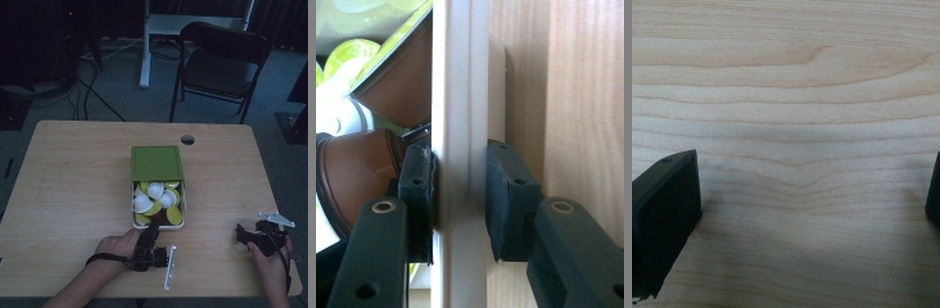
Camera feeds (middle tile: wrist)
How far is it from the spot at (571,241) over to the brown pod located at (352,173)? (Unit: centimeters) 6.9
How far away does the brown pod located at (352,173) sit from the point where this was shot? (Unit: centimeters) 9.1
Which of the spot at (442,53) or the spot at (611,185) is the shorter distance from the camera? spot at (442,53)
Which is at a greater distance from the camera, the spot at (447,262) or the spot at (534,14)? spot at (534,14)
Depth reading at the spot at (571,241)? (Unit: centimeters) 6.0
Is the spot at (475,199) nearer than 20 centimeters to the camera or not? yes
